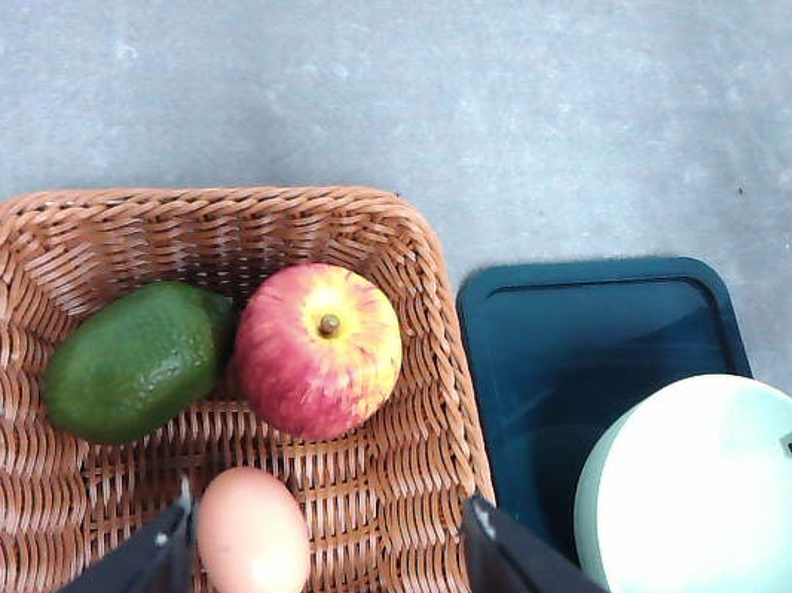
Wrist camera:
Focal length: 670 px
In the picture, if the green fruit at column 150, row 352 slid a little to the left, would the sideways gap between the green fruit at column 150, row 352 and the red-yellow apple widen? yes
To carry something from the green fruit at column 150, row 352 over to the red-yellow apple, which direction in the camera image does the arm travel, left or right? right
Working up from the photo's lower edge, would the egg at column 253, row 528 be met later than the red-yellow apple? no
